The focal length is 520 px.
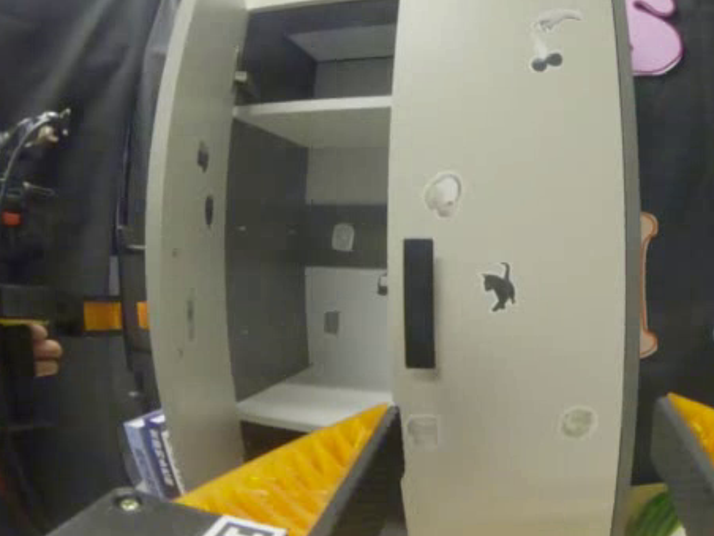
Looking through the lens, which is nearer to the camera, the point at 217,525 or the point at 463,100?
the point at 217,525

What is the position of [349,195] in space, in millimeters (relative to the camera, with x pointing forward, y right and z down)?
(949, -15, -152)

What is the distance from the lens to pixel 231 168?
2.277 feet

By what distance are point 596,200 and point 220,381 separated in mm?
518

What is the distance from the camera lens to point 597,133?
0.47 meters

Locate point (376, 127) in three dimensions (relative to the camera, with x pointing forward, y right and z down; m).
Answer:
(0.768, 0.025, -0.246)

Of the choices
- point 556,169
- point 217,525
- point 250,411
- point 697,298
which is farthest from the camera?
point 697,298

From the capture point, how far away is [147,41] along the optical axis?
0.86m

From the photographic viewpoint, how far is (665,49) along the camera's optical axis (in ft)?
2.50

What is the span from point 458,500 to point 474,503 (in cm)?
1.9

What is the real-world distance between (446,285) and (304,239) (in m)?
0.48

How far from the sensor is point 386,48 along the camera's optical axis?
0.84 meters

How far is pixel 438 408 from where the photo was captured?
52.7 cm

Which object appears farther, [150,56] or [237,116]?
[150,56]

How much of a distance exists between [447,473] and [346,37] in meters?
0.76

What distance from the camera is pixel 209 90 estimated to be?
0.59 metres

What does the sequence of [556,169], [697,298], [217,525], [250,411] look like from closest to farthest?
1. [217,525]
2. [556,169]
3. [250,411]
4. [697,298]

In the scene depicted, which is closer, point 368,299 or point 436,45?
point 436,45

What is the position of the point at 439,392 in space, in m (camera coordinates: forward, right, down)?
(0.526, 0.081, 0.152)

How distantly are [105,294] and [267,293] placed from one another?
353 mm

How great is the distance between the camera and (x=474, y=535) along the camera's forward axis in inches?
21.22

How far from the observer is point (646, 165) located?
2.609 ft

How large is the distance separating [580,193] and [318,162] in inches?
22.82
